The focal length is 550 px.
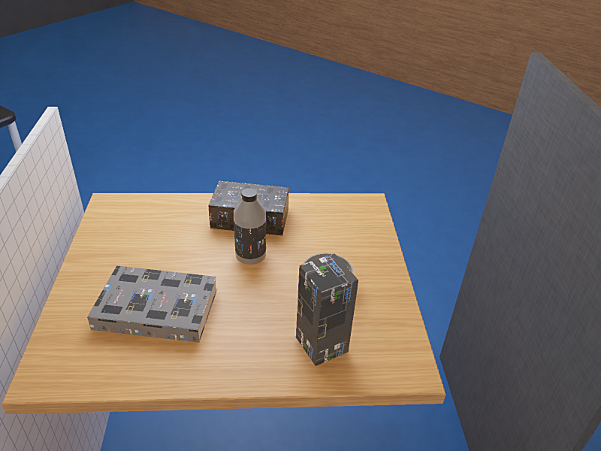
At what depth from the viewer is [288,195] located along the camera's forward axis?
4.094 feet

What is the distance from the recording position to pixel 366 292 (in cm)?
108.4

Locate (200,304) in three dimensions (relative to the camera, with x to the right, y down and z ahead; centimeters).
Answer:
(-18.1, 14.3, 99.6)

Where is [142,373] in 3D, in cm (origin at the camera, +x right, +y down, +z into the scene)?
(-26.4, 24.7, 91.3)

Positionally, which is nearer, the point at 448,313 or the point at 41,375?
the point at 41,375

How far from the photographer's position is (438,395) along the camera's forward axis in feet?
2.970

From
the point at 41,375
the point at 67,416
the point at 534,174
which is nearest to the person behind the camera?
the point at 41,375

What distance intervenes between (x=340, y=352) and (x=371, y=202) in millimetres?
479

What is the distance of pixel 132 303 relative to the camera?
99.1 cm

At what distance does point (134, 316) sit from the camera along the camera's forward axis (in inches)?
38.08

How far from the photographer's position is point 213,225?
1218 millimetres

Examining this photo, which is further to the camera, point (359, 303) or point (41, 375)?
point (359, 303)

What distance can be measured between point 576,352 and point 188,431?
1046mm

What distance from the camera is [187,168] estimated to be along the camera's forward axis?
2.636m

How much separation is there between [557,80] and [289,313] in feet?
2.261

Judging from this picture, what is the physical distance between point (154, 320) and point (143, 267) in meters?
0.185

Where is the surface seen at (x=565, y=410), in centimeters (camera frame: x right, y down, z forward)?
(50.5, 35.3, 104.2)

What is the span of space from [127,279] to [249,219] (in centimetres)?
25.9

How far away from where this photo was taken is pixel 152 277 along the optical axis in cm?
104.6

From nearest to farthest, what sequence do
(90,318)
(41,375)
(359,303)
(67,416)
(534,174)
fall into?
(41,375), (90,318), (359,303), (534,174), (67,416)

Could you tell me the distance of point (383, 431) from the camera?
5.157 feet

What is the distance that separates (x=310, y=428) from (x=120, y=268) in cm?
80.6
